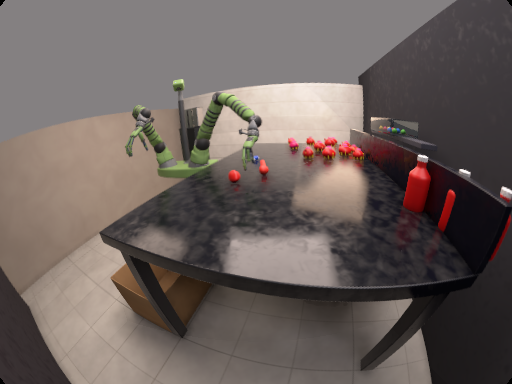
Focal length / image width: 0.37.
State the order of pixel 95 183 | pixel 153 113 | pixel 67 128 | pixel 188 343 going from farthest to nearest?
pixel 153 113 > pixel 95 183 > pixel 67 128 > pixel 188 343

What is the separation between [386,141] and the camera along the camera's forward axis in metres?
0.900

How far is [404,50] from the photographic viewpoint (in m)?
0.864

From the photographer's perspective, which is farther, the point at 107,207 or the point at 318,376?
the point at 107,207

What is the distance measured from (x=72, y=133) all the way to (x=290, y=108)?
9.807 feet

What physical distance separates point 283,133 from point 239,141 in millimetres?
746

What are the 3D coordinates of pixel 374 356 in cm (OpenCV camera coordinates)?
(51.1, 71.0, 48.5)

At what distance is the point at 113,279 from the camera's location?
80.8cm

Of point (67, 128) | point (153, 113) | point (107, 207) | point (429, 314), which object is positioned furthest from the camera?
point (153, 113)

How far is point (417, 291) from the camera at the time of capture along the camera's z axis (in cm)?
26.6

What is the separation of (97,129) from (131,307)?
213.3 centimetres

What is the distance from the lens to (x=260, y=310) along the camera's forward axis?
3.348ft

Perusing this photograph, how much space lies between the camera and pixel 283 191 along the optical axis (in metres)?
0.790

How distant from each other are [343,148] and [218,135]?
229.8 cm

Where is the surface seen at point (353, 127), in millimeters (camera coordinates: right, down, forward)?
(1464, -969, 2491)

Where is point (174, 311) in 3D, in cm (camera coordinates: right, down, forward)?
(-41.9, 61.5, 78.3)

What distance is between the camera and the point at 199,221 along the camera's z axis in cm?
59.7

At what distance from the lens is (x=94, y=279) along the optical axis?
1.142 metres

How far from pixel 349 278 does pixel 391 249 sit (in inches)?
6.45

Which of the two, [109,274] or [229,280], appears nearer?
[229,280]

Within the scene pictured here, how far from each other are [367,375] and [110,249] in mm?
2390

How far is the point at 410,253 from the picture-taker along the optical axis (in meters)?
0.352

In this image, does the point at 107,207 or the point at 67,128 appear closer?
the point at 67,128
